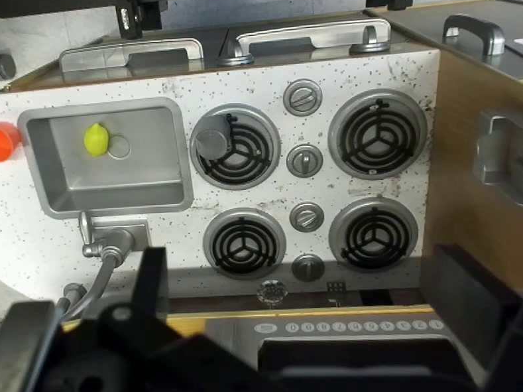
(1) Length of the straight line joining the yellow lemon seen at [95, 140] and the stove seen at [269, 199]? Use m.
Solution: 0.288 meters.
(2) Measure the width of the sink seen at [146, 162] from the image. Use m.
Solution: 0.245 meters.
(3) Of the two, the sink seen at [146, 162] and the grey block seen at [211, 140], which one is farther back?
Solution: The sink.
